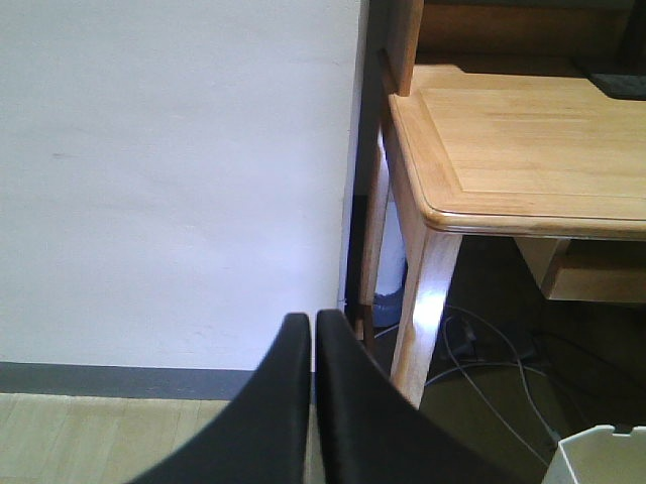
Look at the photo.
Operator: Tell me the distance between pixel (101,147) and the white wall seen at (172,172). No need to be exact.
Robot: Approximately 11 cm.
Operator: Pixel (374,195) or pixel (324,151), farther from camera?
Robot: Pixel (374,195).
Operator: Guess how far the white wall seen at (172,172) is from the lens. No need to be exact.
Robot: Approximately 81 cm.
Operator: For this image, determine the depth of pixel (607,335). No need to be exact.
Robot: Approximately 138 cm.
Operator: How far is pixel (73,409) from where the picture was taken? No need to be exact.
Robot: Approximately 110 cm.
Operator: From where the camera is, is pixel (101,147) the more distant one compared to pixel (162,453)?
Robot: No.
